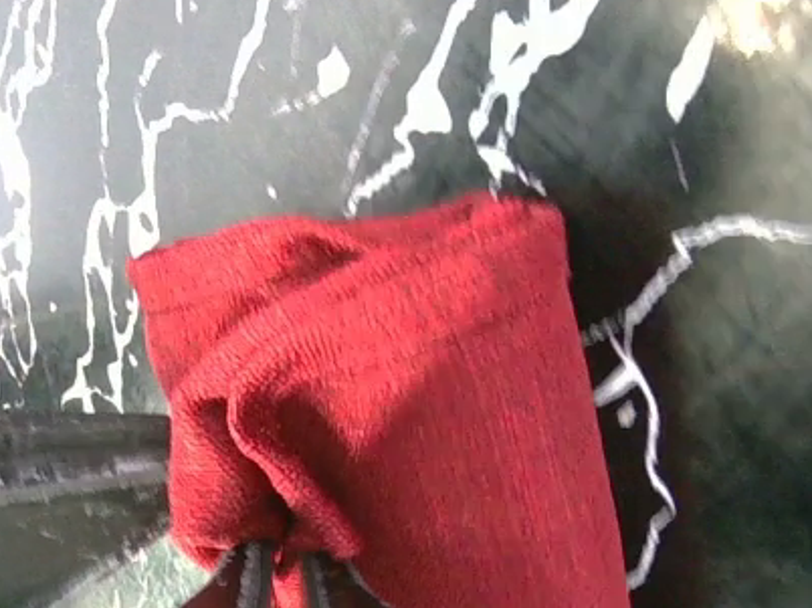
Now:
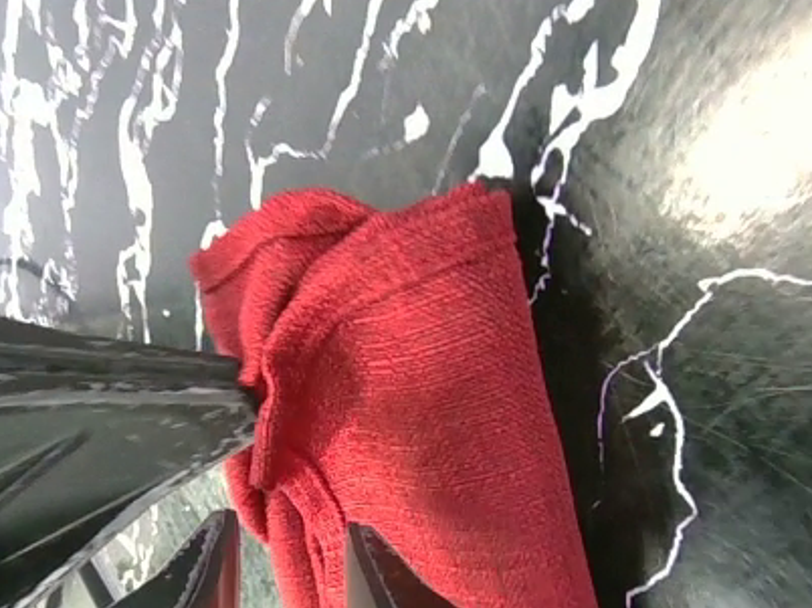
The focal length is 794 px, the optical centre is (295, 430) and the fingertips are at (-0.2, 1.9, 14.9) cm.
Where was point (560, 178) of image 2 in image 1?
[505, 127]
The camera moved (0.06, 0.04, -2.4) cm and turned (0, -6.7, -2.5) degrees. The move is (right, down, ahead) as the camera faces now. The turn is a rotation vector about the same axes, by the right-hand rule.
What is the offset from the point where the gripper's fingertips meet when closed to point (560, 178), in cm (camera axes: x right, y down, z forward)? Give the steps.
In image 1: (505, 127)
Lens distortion: small
Without the rotation = (505, 127) rotated by (0, 6.7, 2.5) degrees = (622, 127)
Shift in x = 622 - 560 = 62 px
Pixels from centre = 622 - 295 = 327 px
Depth = (focal length × move right - pixels from centre × move ahead) / shift = (794 × 0.06 - 327 × (-2.4)) / 62 = (47.64 - (-784.8)) / 62 = 832.44 / 62 = 13.4 cm
Right of the camera = (x - centre x) × depth / focal length = (560 - 295) × 13.4 / 794 = 4.5 cm
Down from the camera = (y - centre y) × depth / focal length = (178 - 430) × 13.4 / 794 = -4.3 cm
Offset = (right, down, depth) - fingertips = (4.5, -4.3, 13.4) - (-0.2, 1.9, 14.9) = (4.7, -6.2, -1.5) cm
Between the fingers? no
